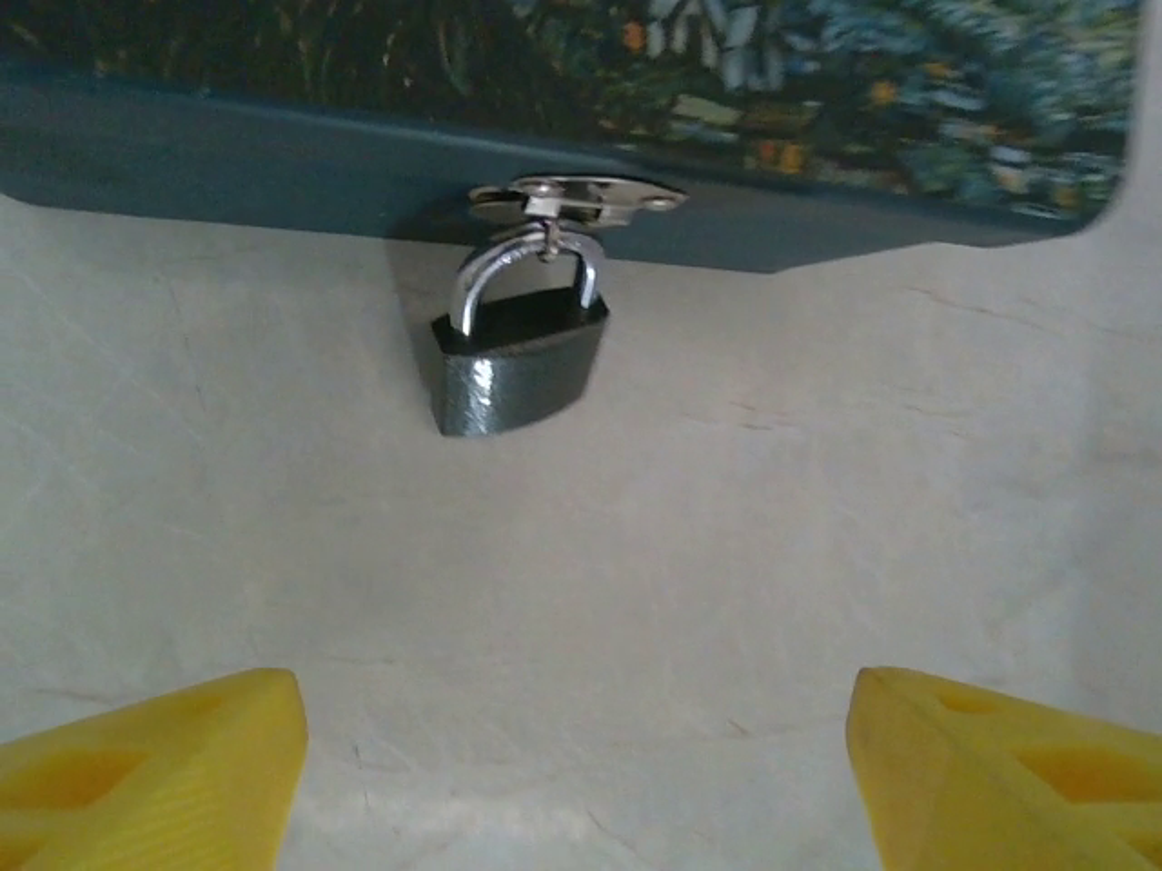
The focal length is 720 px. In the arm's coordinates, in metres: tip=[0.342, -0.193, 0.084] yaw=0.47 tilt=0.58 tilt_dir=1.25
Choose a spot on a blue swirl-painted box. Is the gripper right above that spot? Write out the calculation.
Blue swirl-painted box: at (763, 109)
Going straight down, the gripper lands at: (445, 588)
Offset right in the image: about 0.017 m
Offset up in the image: about 0.074 m
Image right, in the arm's axes = (cos(yaw), sin(yaw)) = (cos(0.47), sin(0.47)) = (0.892, 0.453)
Image up, in the arm's axes = (-sin(yaw), cos(yaw)) = (-0.453, 0.892)
Move = offset right * image right + offset up * image up = 0.017 * (0.892, 0.453) + 0.074 * (-0.453, 0.892) = (-0.018, 0.074) m
Target = tip + move = (0.342, -0.193) + (-0.018, 0.074) = (0.324, -0.119) m
Distance to move = sqrt((-0.018)^2 + 0.074^2) = 0.076 m
Lined up (within 0.02 m)? 0.076 >= 0.02, so no
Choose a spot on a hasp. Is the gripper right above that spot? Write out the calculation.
Hasp: at (574, 196)
Going straight down, the gripper lands at: (445, 588)
Offset right in the image: about 0.001 m
Offset up in the image: about 0.066 m
Image right, in the arm's axes = (cos(yaw), sin(yaw)) = (cos(0.47), sin(0.47)) = (0.892, 0.453)
Image up, in the arm's axes = (-sin(yaw), cos(yaw)) = (-0.453, 0.892)
Move = offset right * image right + offset up * image up = 0.001 * (0.892, 0.453) + 0.066 * (-0.453, 0.892) = (-0.029, 0.059) m
Target = tip + move = (0.342, -0.193) + (-0.029, 0.059) = (0.313, -0.134) m
Distance to move = sqrt((-0.029)^2 + 0.059^2) = 0.066 m
Lined up (within 0.02 m)? 0.066 >= 0.02, so no
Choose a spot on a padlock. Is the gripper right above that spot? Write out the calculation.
Padlock: at (518, 363)
Going straight down, the gripper lands at: (445, 588)
Offset right in the image: about 0.006 m
Offset up in the image: about 0.046 m
Image right, in the arm's axes = (cos(yaw), sin(yaw)) = (cos(0.47), sin(0.47)) = (0.892, 0.453)
Image up, in the arm's axes = (-sin(yaw), cos(yaw)) = (-0.453, 0.892)
Move = offset right * image right + offset up * image up = 0.006 * (0.892, 0.453) + 0.046 * (-0.453, 0.892) = (-0.015, 0.044) m
Target = tip + move = (0.342, -0.193) + (-0.015, 0.044) = (0.327, -0.149) m
Distance to move = sqrt((-0.015)^2 + 0.044^2) = 0.046 m
Lined up (within 0.02 m)? 0.046 >= 0.02, so no
